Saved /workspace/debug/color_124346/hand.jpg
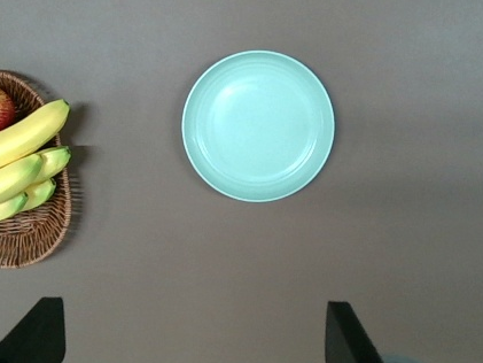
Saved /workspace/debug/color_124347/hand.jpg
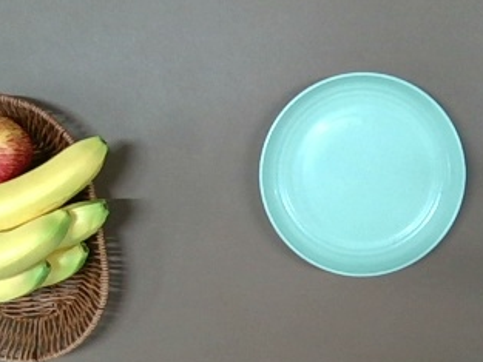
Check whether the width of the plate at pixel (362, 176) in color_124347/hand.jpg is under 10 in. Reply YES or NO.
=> YES
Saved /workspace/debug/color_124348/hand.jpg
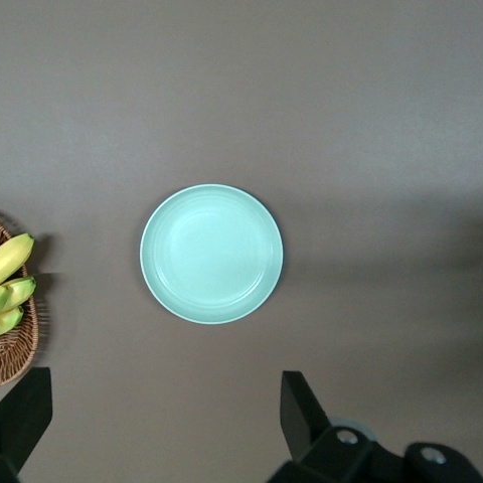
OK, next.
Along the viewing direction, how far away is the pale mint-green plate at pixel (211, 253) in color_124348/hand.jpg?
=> 22.2 in
